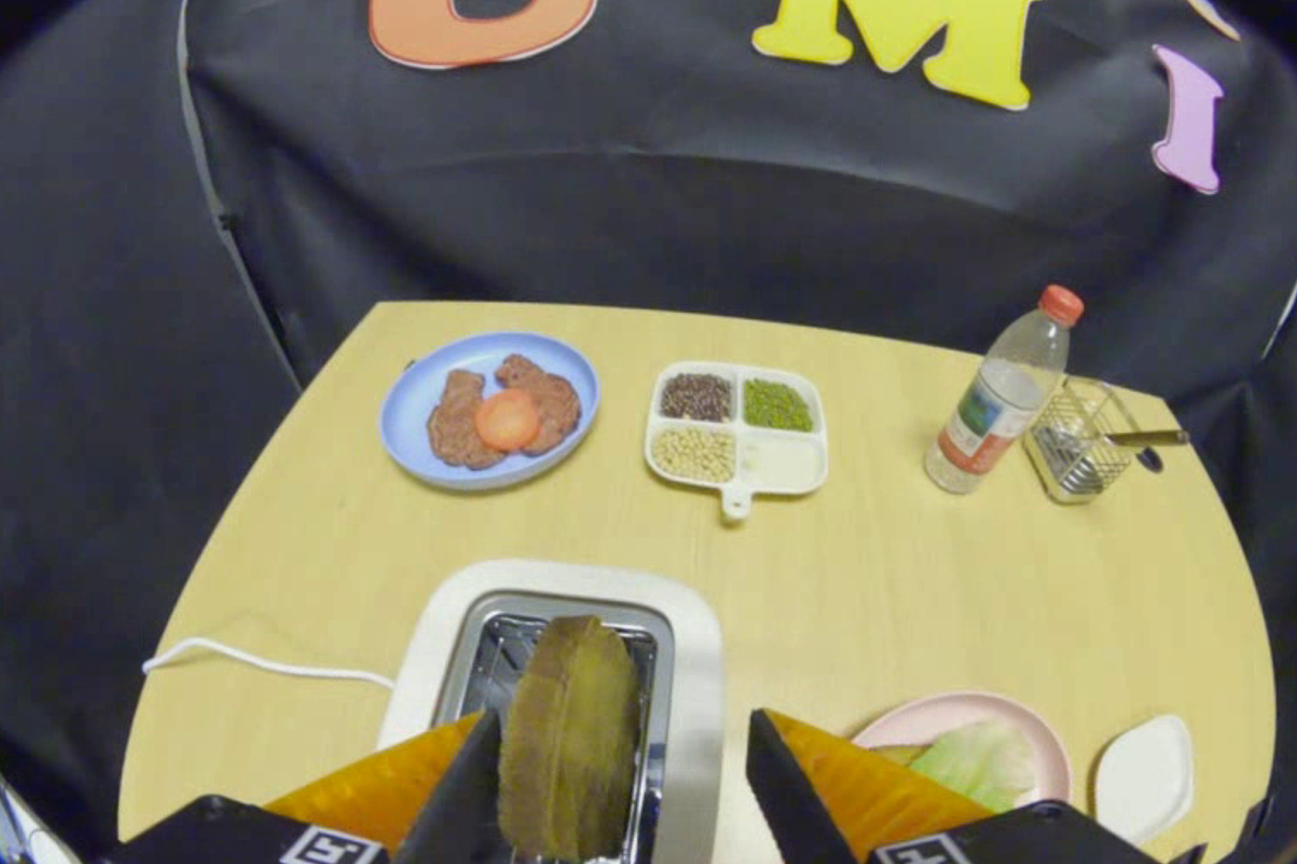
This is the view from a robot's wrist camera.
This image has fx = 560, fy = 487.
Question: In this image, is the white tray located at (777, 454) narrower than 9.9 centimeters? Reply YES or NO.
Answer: NO

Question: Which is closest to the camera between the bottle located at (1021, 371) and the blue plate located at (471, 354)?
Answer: the bottle

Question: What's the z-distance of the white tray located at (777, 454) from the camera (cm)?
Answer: 46.9 centimeters

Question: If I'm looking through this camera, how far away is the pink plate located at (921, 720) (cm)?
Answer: 30.7 centimeters

